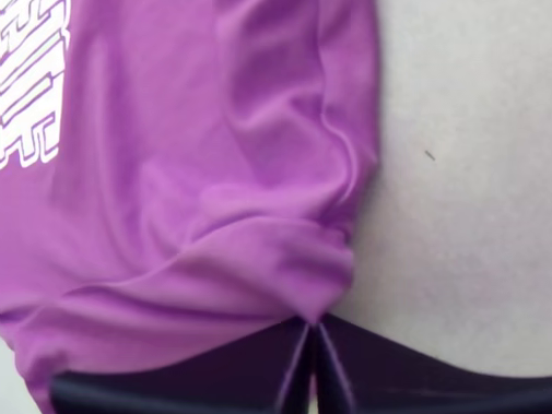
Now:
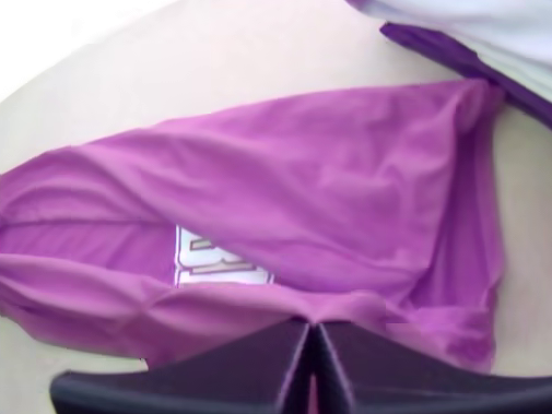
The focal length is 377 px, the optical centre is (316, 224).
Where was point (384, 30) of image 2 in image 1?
out of view
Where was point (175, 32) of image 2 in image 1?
out of view
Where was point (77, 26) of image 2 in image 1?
out of view
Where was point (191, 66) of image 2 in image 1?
out of view
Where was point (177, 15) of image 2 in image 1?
out of view
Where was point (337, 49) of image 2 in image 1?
out of view
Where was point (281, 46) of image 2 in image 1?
out of view
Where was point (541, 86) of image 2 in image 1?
out of view
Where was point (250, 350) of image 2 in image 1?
on the gripper
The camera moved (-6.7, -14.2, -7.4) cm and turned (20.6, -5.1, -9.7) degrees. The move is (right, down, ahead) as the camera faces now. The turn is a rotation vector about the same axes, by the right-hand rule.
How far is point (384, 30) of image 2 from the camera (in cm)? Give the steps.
Match in image 1: out of view, so can't triangulate
Estimated depth ≈ 26.4 cm
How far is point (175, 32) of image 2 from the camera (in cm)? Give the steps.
Match in image 1: out of view, so can't triangulate
Estimated depth ≈ 36.9 cm
